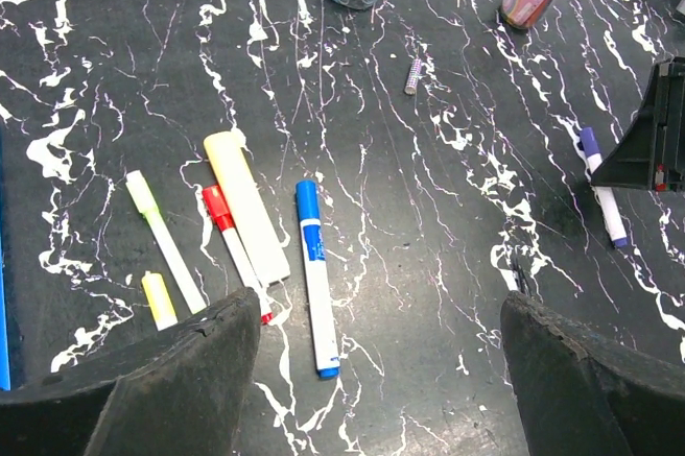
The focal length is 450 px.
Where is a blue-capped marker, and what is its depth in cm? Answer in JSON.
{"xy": [307, 188], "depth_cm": 33.7}
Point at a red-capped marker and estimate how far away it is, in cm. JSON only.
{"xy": [217, 209], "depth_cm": 31.9}
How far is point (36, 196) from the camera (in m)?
0.300
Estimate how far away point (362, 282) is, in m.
0.344
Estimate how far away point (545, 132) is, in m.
0.439
